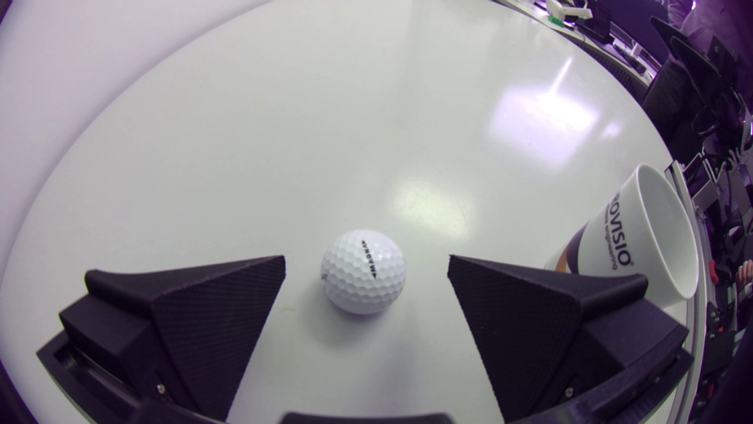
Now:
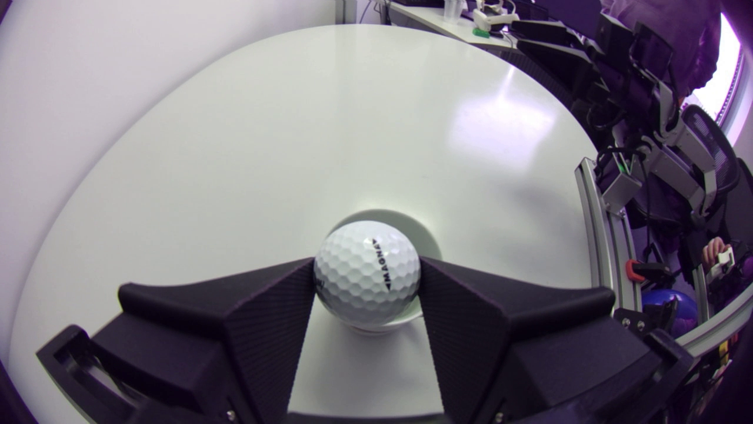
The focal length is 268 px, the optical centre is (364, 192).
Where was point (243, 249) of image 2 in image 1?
[399, 212]
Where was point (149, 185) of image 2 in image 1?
[206, 110]
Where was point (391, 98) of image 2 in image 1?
[513, 60]
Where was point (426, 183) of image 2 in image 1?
[580, 155]
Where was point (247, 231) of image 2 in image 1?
[400, 185]
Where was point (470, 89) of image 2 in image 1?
[573, 70]
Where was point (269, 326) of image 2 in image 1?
on the gripper
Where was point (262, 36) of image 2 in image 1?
out of view
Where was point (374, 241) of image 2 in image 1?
moved
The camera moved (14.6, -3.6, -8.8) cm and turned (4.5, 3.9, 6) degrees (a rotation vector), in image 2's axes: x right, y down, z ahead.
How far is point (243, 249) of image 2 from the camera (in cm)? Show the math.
Same point in image 1: (399, 212)
Lens distortion: too large to triangulate
Depth by eye ≈ 26.6 cm
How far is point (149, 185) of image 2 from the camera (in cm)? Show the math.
Same point in image 1: (206, 110)
Lens distortion: too large to triangulate
Depth by eye ≈ 31.0 cm
